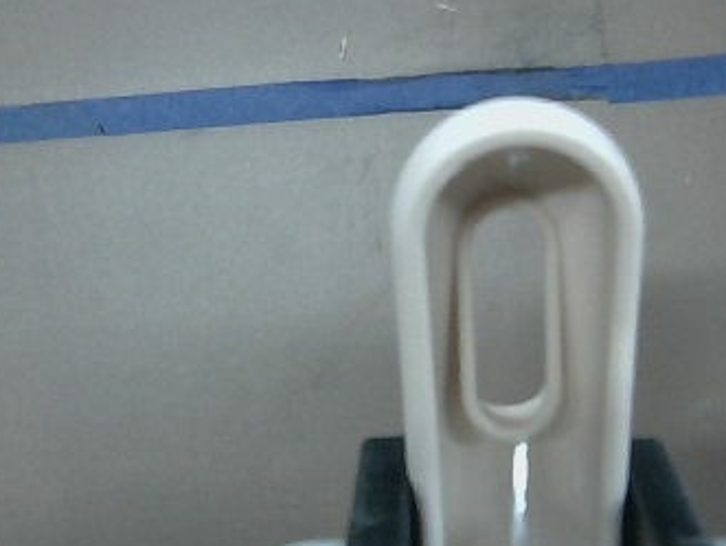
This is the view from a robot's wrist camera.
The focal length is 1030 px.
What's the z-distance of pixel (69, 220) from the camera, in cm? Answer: 27.7 cm
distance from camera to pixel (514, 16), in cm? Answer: 25.2 cm
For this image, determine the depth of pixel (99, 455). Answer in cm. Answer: 27.5 cm
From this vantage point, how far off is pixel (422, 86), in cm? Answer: 25.7 cm
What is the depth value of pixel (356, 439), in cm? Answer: 26.1 cm
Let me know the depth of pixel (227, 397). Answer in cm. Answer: 26.8 cm
